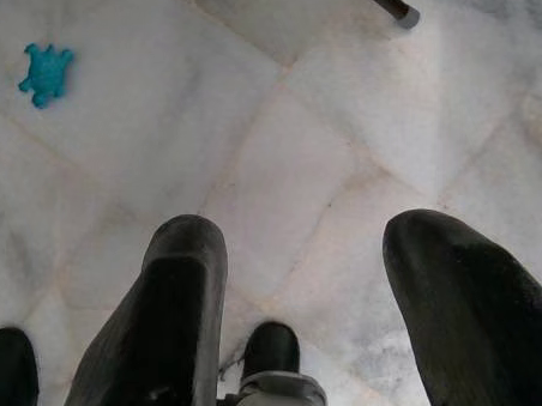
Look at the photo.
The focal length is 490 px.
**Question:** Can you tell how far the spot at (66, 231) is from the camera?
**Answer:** The spot at (66, 231) sits about 64.2 cm away.

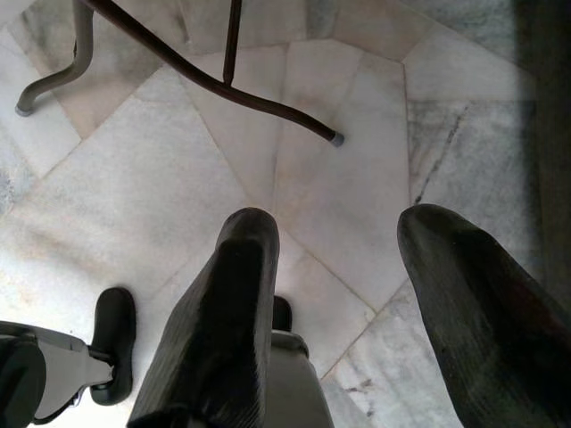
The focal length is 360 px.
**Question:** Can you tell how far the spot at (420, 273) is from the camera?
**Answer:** The spot at (420, 273) sits about 8.9 cm away.

